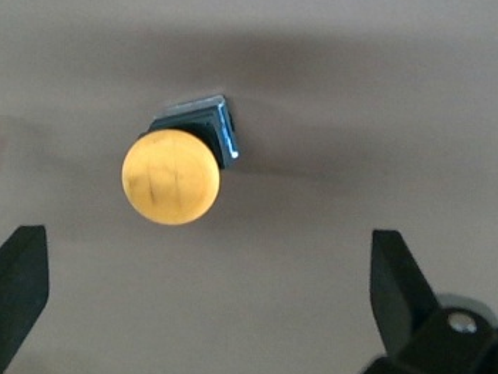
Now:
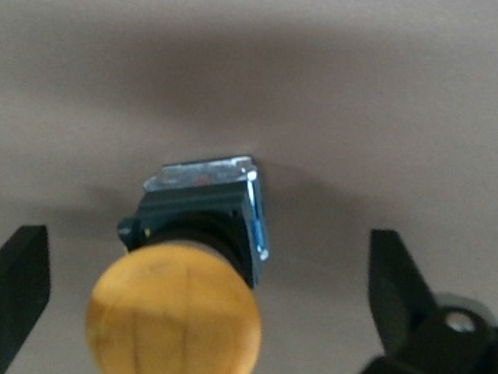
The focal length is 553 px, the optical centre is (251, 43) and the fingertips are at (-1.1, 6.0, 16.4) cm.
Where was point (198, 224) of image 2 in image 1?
[184, 128]
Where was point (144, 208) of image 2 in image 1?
[152, 126]
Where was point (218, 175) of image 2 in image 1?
[199, 105]
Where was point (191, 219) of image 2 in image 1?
[179, 126]
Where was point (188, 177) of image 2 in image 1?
[181, 109]
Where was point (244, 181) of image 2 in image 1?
[214, 106]
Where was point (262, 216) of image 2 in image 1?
[231, 130]
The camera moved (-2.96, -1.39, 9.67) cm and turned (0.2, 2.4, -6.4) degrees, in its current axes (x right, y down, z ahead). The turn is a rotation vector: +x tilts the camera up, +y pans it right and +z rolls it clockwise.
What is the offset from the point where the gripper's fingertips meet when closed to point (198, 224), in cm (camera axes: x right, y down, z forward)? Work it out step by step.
Match in image 1: (184, 128)
Lens distortion: small
Corrected for the turn = (184, 128) rotated by (-0.2, -2.4, 6.4) degrees = (151, 121)
Disparity in y = 121 − 224 = -103 px
Pixels from centre = 121 − 43 = 78 px
Depth = (focal length × move down − pixels from centre × move ahead) / disparity = (553 × (-1.39) − 78 × 9.67) / (-103) = (-768.67 − 754.26) / (-103) = -1522.93 / (-103) = 14.8 cm
Right of the camera = (x − centre x) × depth / focal length = (198 − 251) × 14.8 / 553 = -1.4 cm
Down from the camera = (y − centre y) × depth / focal length = (224 − 43) × 14.8 / 553 = 4.8 cm
From the fingertips = (right, down, depth) − fingertips = (-1.4, 4.8, 14.8) − (-1.1, 6.0, 16.4) = (-0.3, -1.2, -1.6) cm
Between the fingers? maybe
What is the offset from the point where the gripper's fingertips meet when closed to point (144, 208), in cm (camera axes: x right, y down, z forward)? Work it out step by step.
Match in image 1: (152, 126)
Lens distortion: small
Corrected for the turn = (152, 126) rotated by (-0.2, -2.4, 6.4) degrees = (119, 116)
Disparity in y = 116 − 208 = -92 px
Pixels from centre = 116 − 43 = 73 px
Depth = (focal length × move down − pixels from centre × move ahead) / disparity = (553 × (-1.39) − 73 × 9.67) / (-92) = (-768.67 − 705.91) / (-92) = -1474.58 / (-92) = 16.0 cm
Right of the camera = (x − centre x) × depth / focal length = (144 − 251) × 16.0 / 553 = -3.1 cm
Down from the camera = (y − centre y) × depth / focal length = (208 − 43) × 16.0 / 553 = 4.8 cm
From the fingertips = (right, down, depth) − fingertips = (-3.1, 4.8, 16.0) − (-1.1, 6.0, 16.4) = (-2.0, -1.2, -0.4) cm
Between the fingers? maybe
